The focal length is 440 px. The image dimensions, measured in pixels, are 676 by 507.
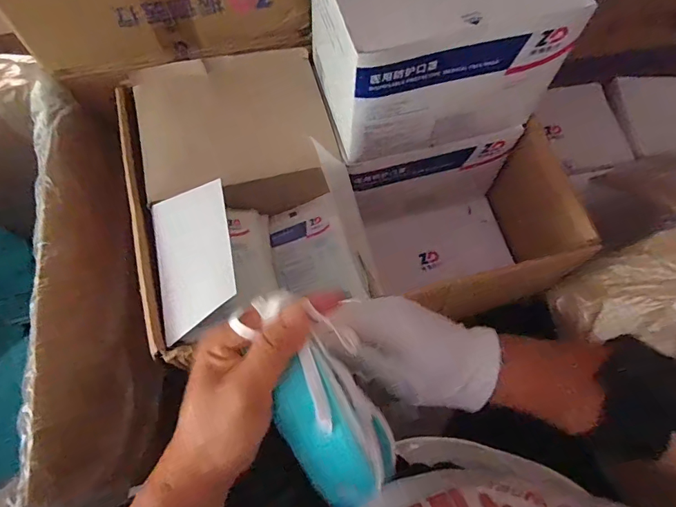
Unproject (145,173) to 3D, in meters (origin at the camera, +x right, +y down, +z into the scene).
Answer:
(-0.257, -0.107, 0.577)

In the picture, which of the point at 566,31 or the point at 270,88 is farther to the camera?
the point at 270,88

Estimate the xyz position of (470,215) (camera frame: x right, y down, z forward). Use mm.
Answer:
(230, -67, 791)

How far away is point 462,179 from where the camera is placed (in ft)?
2.570

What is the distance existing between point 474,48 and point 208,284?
39.1 cm

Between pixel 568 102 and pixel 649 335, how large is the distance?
0.618 meters

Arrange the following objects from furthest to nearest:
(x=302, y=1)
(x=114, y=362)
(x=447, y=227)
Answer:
(x=447, y=227), (x=302, y=1), (x=114, y=362)

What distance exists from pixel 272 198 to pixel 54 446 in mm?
411

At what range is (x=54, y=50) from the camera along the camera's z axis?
0.596 metres

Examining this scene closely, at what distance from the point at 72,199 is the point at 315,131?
1.181 ft

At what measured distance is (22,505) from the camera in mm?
424

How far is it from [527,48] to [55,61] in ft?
2.020

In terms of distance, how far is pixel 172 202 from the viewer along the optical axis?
548 mm

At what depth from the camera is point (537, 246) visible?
0.709 meters

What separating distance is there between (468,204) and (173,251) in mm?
504

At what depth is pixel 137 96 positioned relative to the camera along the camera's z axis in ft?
1.997

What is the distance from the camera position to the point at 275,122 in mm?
662

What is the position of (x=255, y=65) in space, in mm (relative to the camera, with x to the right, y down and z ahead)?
(-121, -273, 641)

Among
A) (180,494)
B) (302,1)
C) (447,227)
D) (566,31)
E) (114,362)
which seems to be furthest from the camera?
(447,227)

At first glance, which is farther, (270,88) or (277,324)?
(270,88)

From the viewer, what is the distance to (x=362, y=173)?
615 mm

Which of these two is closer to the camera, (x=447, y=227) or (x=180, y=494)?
(x=180, y=494)

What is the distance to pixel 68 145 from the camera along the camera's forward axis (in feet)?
1.979
